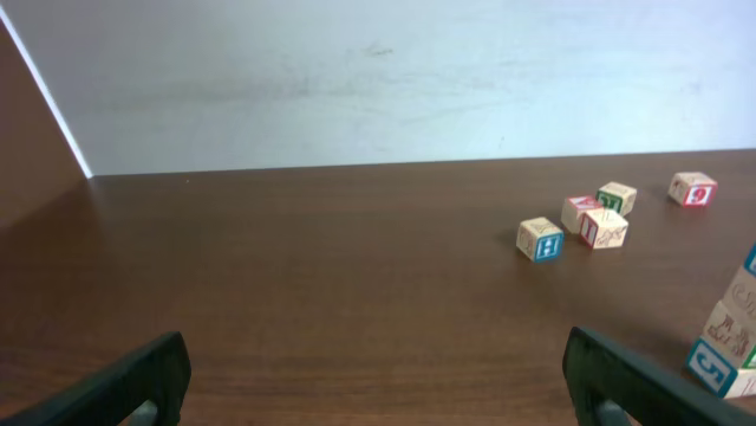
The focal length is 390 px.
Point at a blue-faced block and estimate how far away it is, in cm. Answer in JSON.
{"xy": [542, 243], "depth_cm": 37.4}
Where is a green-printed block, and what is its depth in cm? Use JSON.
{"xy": [614, 200], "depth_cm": 43.1}
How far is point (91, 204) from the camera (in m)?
0.57
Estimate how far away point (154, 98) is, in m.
0.59
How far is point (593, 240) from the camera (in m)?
0.39
